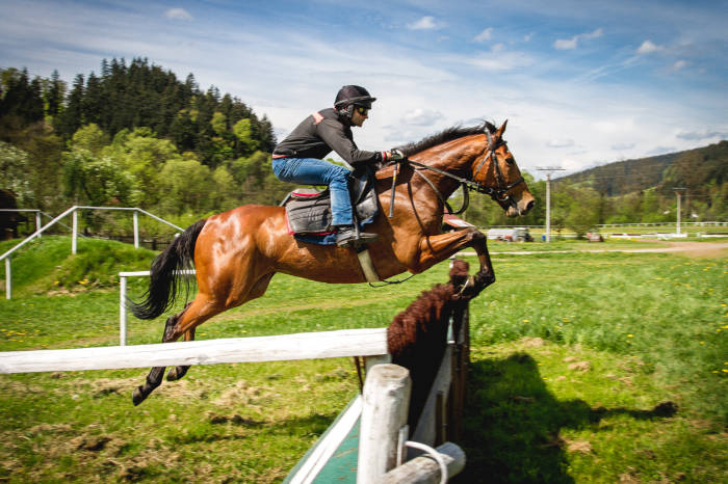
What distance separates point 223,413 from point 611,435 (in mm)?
3661

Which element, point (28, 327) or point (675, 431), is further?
point (28, 327)

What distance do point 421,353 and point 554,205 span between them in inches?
2546

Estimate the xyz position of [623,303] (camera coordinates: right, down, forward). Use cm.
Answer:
(394, 94, 716)

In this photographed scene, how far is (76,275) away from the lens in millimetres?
13734

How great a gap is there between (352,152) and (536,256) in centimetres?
2120

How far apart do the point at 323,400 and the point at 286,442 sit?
0.90 metres

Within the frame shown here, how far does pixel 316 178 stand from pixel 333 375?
2.66m

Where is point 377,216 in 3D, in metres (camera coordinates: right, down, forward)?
(0.12, -0.23, 4.26)

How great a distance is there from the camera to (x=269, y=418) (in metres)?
4.75

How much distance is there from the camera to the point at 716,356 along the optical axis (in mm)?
4992

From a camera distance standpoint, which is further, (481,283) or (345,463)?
(481,283)

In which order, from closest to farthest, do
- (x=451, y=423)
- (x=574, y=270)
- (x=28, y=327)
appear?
(x=451, y=423), (x=28, y=327), (x=574, y=270)

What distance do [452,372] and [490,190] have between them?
5.89 ft

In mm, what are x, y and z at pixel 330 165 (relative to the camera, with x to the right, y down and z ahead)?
(-303, -684, 4223)

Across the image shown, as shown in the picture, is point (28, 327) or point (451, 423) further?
point (28, 327)

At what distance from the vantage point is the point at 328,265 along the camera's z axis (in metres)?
4.37

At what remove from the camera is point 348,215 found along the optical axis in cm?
414

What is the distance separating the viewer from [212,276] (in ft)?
14.4

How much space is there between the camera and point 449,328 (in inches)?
168

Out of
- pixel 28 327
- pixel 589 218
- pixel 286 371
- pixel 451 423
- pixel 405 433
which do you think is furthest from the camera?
pixel 589 218

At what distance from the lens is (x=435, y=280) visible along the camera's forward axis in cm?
1390

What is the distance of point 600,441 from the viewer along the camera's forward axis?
413 centimetres
